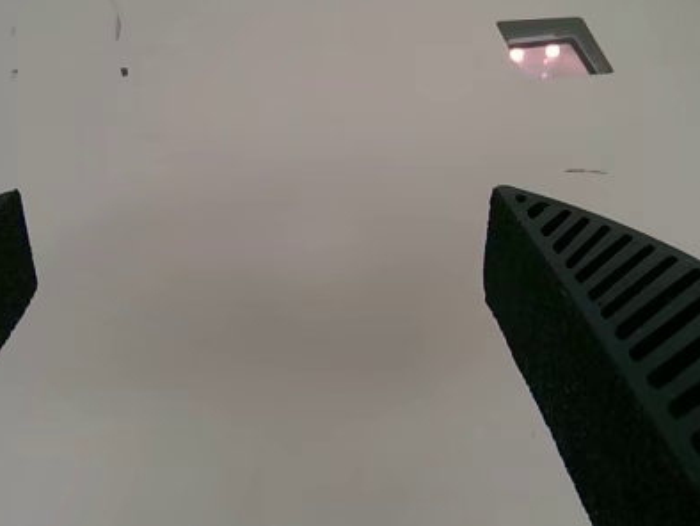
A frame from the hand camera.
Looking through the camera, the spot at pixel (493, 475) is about 30cm away.
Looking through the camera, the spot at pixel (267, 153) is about 36cm away.
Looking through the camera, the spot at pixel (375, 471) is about 29cm away.
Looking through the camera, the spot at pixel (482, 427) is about 30cm away.
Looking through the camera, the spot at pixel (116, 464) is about 27cm away.
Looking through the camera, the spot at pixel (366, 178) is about 36cm away.
